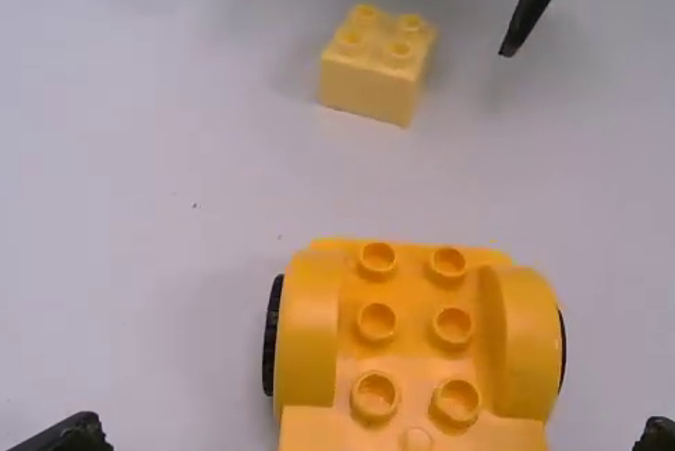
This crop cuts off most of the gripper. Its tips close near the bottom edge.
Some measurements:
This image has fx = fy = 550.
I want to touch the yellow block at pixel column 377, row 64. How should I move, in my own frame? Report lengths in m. right 0.003, up 0.049, forward 0.109
